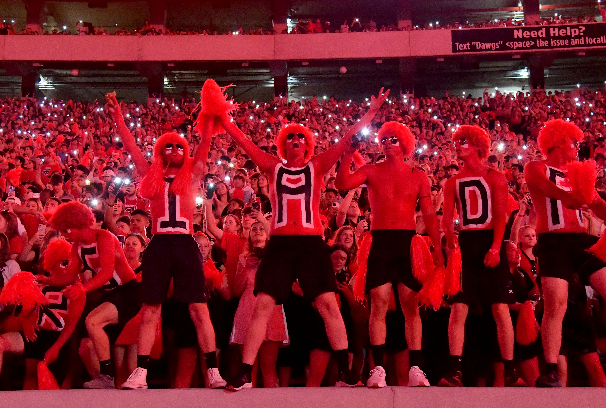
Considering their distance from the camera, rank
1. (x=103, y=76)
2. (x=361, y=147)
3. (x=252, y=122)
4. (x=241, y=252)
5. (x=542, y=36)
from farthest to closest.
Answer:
(x=103, y=76), (x=542, y=36), (x=252, y=122), (x=361, y=147), (x=241, y=252)

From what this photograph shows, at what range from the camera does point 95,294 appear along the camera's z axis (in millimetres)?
4930

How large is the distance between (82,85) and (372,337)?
899 inches

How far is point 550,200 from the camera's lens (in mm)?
3951

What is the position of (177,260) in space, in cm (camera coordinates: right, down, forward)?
(-85, 38, 386)

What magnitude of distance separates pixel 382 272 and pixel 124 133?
6.80 feet

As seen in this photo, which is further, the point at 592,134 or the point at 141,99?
the point at 141,99

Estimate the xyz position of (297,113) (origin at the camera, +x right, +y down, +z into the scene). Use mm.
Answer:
(-167, -2550, 16062)

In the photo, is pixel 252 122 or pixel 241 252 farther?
pixel 252 122

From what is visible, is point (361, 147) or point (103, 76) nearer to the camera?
point (361, 147)

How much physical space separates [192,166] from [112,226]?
8.75 ft

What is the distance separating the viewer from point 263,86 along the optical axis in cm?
2389

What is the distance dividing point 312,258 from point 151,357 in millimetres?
1841

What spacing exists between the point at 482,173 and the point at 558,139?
2.07 feet

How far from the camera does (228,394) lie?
3.64 metres

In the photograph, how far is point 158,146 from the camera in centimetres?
421

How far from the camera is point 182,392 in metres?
3.74

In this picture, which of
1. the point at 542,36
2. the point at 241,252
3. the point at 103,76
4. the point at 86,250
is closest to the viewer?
the point at 86,250

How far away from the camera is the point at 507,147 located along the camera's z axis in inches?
431

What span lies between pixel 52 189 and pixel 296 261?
17.4 feet

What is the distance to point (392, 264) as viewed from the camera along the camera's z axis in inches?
152

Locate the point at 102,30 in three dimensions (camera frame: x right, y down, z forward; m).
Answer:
(-7.78, -6.72, 22.14)

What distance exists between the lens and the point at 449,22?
2272cm
